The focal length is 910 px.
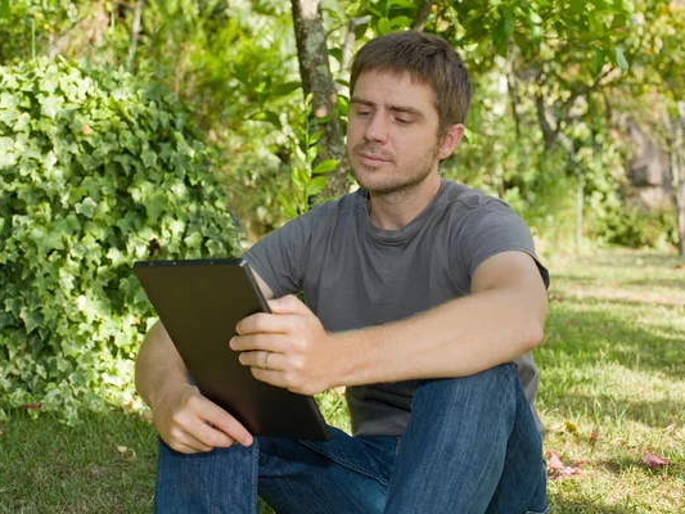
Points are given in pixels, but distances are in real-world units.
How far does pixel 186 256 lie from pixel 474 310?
251 centimetres

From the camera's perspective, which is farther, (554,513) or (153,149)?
(153,149)

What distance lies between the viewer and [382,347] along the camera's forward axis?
1777 millimetres

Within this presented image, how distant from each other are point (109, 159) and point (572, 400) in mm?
2334

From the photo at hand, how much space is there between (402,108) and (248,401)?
34.1 inches

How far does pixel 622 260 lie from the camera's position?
517 inches

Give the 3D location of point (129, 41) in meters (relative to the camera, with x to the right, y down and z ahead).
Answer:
(-1.92, -1.94, 8.24)

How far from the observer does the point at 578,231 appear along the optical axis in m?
14.2

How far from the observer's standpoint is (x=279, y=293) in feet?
8.18

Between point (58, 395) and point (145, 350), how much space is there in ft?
6.11

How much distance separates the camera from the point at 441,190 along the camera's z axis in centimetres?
237

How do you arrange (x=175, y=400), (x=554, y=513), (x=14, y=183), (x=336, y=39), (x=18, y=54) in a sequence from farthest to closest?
(x=18, y=54) → (x=336, y=39) → (x=14, y=183) → (x=554, y=513) → (x=175, y=400)

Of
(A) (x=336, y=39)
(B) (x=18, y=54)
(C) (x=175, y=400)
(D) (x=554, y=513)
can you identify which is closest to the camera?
(C) (x=175, y=400)

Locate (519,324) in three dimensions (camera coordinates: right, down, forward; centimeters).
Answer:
(36, 14, 183)

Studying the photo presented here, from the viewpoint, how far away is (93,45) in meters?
8.06

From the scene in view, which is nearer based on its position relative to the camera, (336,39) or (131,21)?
(336,39)

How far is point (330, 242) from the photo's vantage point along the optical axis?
7.94 ft

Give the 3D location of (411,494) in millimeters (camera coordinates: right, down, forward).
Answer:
(131, 447, 1725)

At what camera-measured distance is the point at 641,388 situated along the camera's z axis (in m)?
4.45

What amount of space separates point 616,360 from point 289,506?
3.41 metres

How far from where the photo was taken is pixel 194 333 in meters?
1.86

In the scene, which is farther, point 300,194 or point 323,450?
point 300,194

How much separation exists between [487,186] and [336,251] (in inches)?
388
